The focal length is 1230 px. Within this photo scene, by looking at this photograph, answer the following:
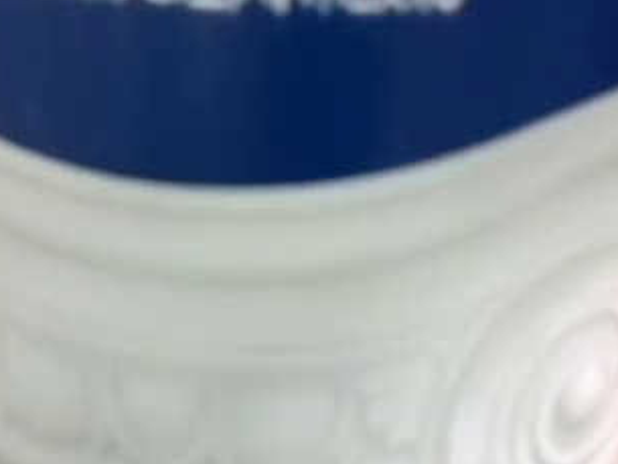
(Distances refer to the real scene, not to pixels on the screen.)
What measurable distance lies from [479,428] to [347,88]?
0.071 feet

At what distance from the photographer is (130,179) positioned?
6.2 cm

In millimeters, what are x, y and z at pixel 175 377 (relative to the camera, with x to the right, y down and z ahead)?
(-7, 8, 65)

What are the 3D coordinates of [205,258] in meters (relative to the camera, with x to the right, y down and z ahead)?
(-0.005, 0.001, 0.063)

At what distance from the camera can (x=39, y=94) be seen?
6.1 centimetres

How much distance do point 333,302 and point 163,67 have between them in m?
0.015

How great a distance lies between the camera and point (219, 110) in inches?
2.37

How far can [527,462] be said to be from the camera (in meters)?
0.073

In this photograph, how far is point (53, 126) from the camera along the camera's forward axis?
0.203 ft

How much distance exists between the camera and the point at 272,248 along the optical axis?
0.063 m

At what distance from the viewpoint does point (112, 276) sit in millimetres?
64

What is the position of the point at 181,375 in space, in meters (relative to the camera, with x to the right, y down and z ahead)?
(-0.007, 0.008, 0.065)

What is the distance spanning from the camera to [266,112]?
6.0 cm

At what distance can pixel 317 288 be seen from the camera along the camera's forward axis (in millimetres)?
64
